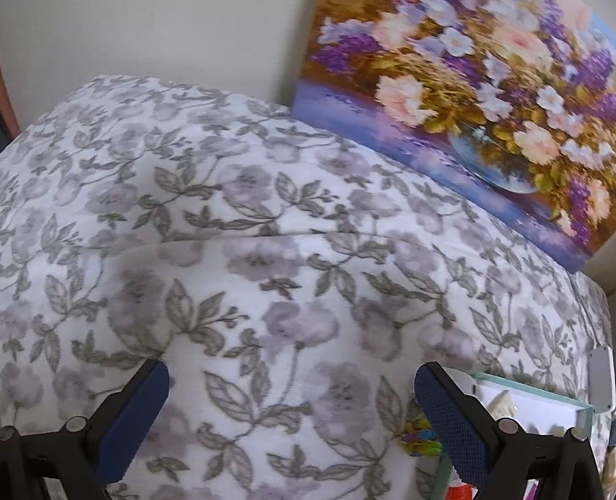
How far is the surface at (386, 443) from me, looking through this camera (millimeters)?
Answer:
215 millimeters
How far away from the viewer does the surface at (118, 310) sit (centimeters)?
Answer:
23.0 centimeters
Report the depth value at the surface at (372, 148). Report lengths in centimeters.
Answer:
41.8 centimeters
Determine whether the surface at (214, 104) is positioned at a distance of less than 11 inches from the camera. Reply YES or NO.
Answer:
NO
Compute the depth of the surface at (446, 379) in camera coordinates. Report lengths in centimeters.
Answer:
9.1 centimeters
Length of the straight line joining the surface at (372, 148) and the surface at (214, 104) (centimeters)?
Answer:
25.9 centimeters
